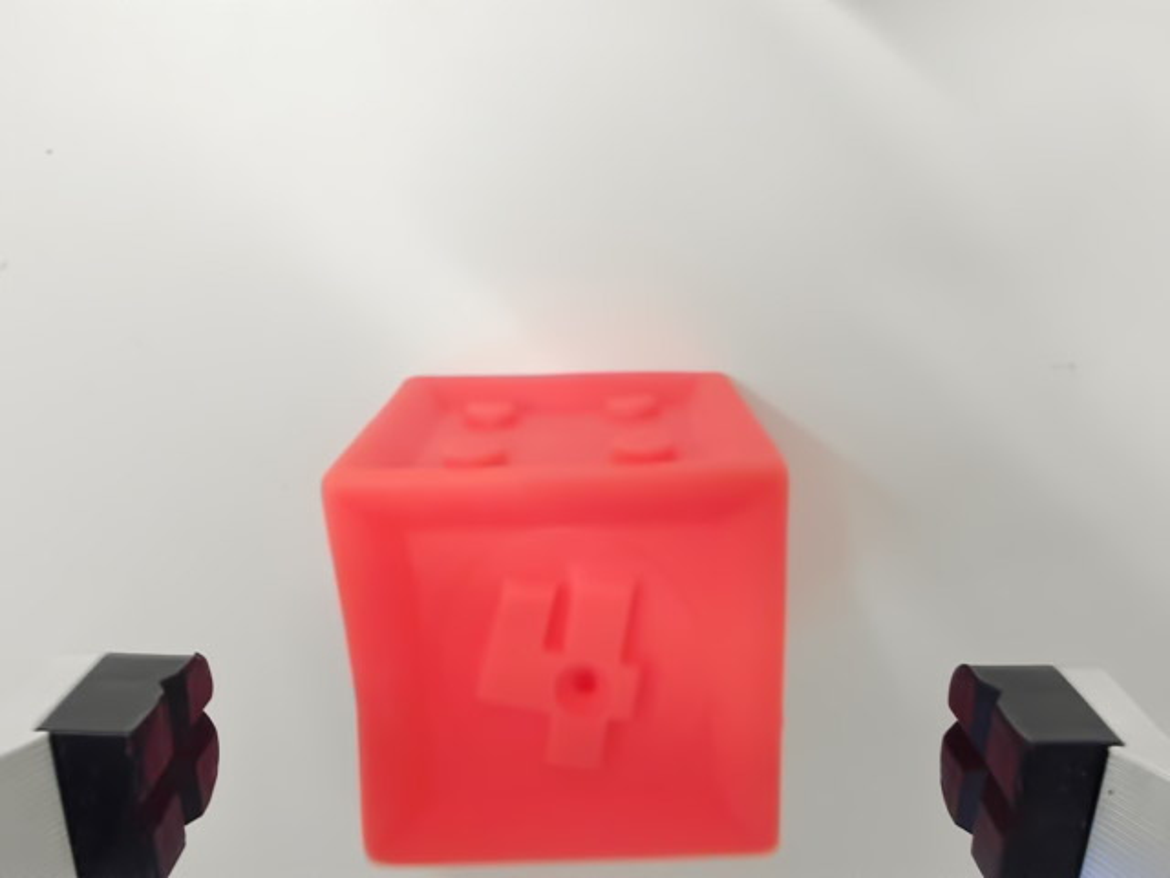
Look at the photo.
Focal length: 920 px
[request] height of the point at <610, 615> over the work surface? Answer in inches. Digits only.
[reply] 1.9
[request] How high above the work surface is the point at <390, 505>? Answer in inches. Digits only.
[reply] 2.0
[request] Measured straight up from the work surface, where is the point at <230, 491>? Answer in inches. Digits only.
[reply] 0.0
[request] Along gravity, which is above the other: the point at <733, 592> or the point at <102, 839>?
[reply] point at <102, 839>
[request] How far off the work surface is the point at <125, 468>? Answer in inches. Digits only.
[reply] 0.0
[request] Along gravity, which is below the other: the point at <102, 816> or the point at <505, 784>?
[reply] point at <505, 784>
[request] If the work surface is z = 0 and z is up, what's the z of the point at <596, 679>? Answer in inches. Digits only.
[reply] 1.9
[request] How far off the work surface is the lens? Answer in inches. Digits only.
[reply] 5.9
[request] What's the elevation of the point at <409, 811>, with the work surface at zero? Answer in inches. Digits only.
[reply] 2.0
